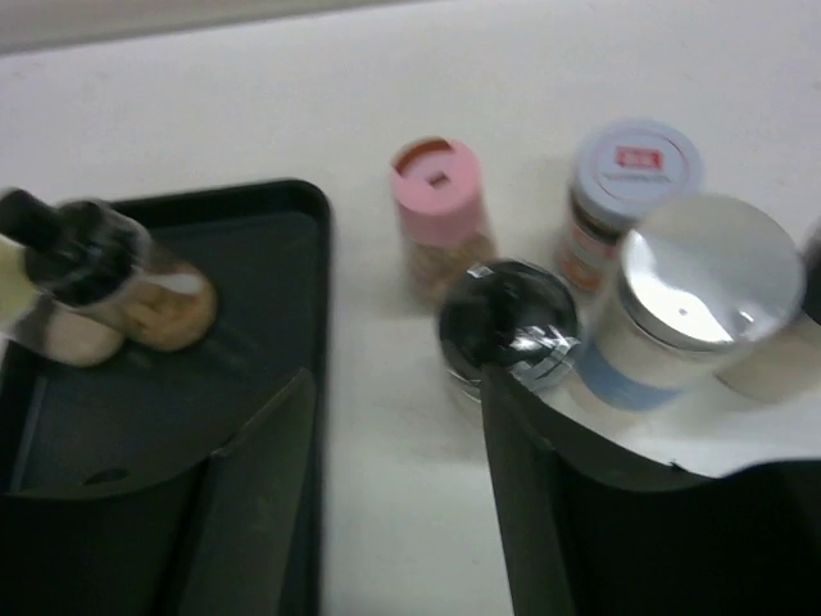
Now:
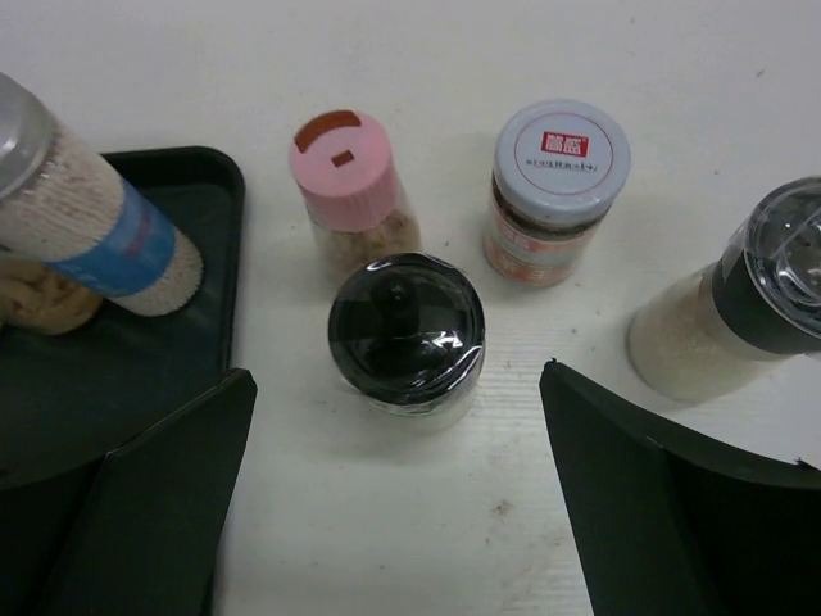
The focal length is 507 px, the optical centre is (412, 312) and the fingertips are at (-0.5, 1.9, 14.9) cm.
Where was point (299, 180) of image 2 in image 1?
[399, 199]
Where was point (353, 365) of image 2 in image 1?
[462, 359]
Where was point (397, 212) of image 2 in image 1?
[480, 228]
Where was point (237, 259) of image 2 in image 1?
[327, 280]
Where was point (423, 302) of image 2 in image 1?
[525, 301]
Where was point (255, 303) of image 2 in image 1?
[345, 319]
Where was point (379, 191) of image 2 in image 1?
[468, 209]
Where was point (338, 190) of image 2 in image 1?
[433, 207]
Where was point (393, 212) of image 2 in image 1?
[477, 228]
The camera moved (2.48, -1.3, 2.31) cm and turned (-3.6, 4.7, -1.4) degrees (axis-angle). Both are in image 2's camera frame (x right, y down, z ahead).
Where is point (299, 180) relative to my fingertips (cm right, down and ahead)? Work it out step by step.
In image 1: (399, 199)
Lens distortion: small
Corrected for the turn = (399, 199) rotated by (3.6, -4.7, 1.4) degrees = (360, 164)
Disparity in x = 360 − 299 = 61 px
Pixels from centre = 360 − 412 = -52 px
Depth = (focal length × move right − pixels from centre × move ahead) / disparity = (507 × 2.48 − (-52) × 2.31) / 61 = (1257.36 − (-120.12)) / 61 = 1377.48 / 61 = 22.6 cm
Right of the camera = (x − centre x) × depth / focal length = (299 − 412) × 22.6 / 507 = -5.0 cm
Down from the camera = (y − centre y) × depth / focal length = (180 − 312) × 22.6 / 507 = -5.9 cm
From the fingertips = (right, down, depth) − fingertips = (-5.0, -5.9, 22.6) − (-0.5, 1.9, 14.9) = (-4.5, -7.8, 7.7) cm
Between the fingers? no
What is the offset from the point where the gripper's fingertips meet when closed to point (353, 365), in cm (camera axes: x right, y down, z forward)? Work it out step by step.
In image 1: (462, 359)
Lens distortion: small
Corrected for the turn = (462, 359) rotated by (3.6, -4.7, 1.4) degrees = (419, 328)
Disparity in x = 419 − 353 = 66 px
Pixels from centre = 419 − 412 = 7 px
Depth = (focal length × move right − pixels from centre × move ahead) / disparity = (507 × 2.48 − 7 × 2.31) / 66 = (1257.36 − 16.17) / 66 = 1241.19 / 66 = 18.8 cm
Right of the camera = (x − centre x) × depth / focal length = (353 − 412) × 18.8 / 507 = -2.2 cm
Down from the camera = (y − centre y) × depth / focal length = (365 − 312) × 18.8 / 507 = 2.0 cm
From the fingertips = (right, down, depth) − fingertips = (-2.2, 2.0, 18.8) − (-0.5, 1.9, 14.9) = (-1.7, 0.1, 3.9) cm
Between the fingers? no
